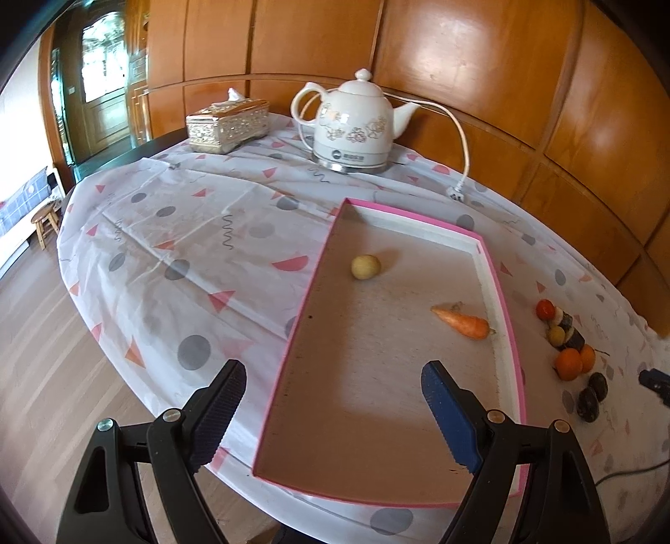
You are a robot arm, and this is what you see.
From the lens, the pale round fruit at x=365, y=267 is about 238mm away.
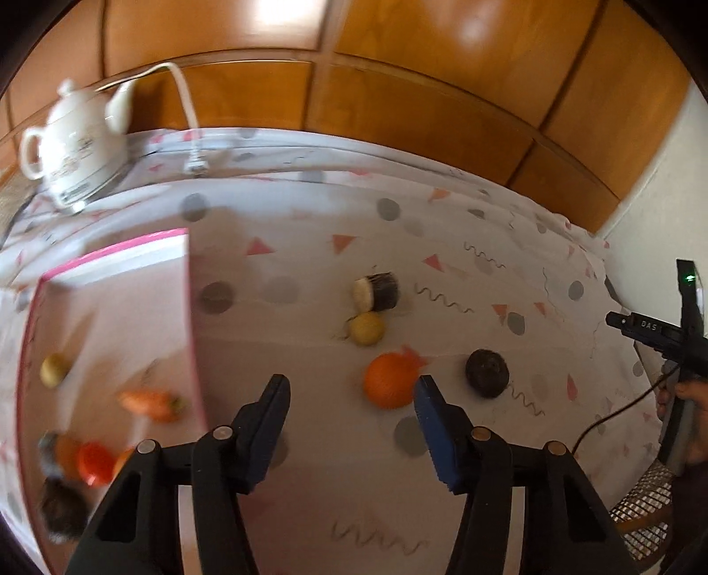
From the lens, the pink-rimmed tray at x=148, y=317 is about 172mm away.
